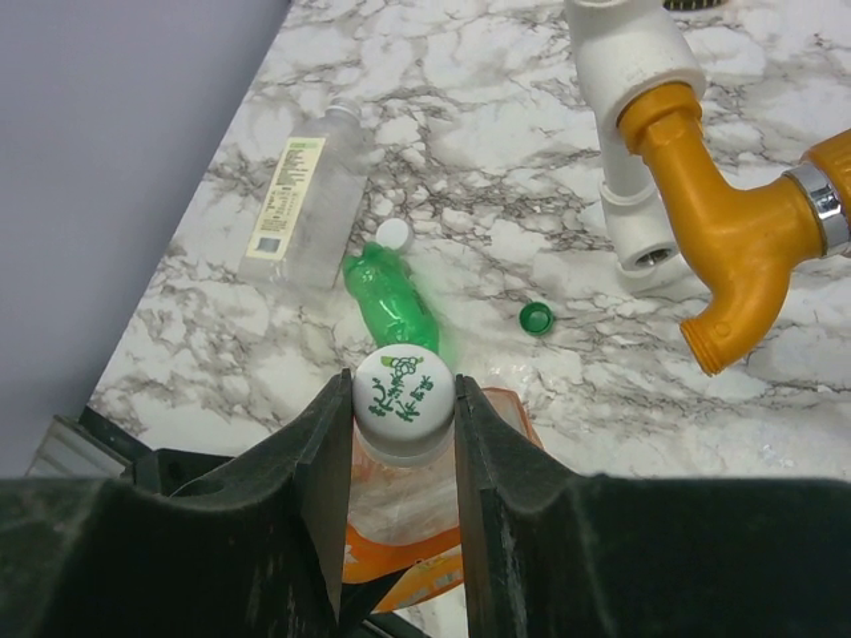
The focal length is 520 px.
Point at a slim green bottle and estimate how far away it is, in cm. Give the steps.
Position in the image: (396, 315)
Edge pixels: (365, 318), (415, 291)
Size in pixels = √((415 − 365)² + (318 − 291)²) = 57 px
Real size ≈ 5.4 cm
Distance = focal length × real size / size in pixels = 520 × 5.4 / 57 = 49.3 cm
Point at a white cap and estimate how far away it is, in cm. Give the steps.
Position in the image: (403, 384)
Edge pixels: (404, 344), (404, 465)
Size in pixels = 465 − 344 = 121 px
Real size ≈ 3.4 cm
Distance = focal length × real size / size in pixels = 520 × 3.4 / 121 = 14.6 cm
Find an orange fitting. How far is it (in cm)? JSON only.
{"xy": [742, 239], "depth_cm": 15.9}
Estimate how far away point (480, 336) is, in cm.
50.3
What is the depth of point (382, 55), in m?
0.654
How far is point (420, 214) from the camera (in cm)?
56.6
